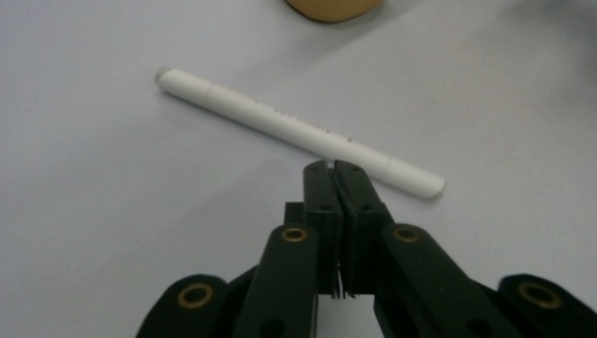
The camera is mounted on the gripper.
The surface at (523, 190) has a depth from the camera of 15.5 cm.
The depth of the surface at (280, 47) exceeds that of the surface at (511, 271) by 5.1 cm.
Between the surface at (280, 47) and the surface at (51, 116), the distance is 12.3 cm.
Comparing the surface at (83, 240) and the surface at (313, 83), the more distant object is the surface at (313, 83).
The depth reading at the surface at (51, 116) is 14.1 cm.
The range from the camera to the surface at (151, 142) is 14.1 cm.
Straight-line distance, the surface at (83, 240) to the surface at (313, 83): 13.0 cm.
